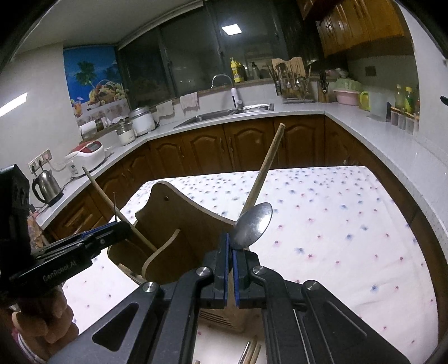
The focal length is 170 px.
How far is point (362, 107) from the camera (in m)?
0.835
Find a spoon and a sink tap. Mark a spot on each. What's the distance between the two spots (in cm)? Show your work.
Spoon: at (251, 225), depth: about 10.6 cm
Sink tap: at (237, 101), depth: about 139.2 cm
Gap across the image: about 83.1 cm
Depth gap = 139.2 - 10.6 = 128.6 cm
Distance = sqrt(gap across the image^2 + depth gap^2) = sqrt(83.1^2 + 128.6^2) = 153.1 cm
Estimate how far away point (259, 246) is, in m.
0.285
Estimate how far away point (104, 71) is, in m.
1.315
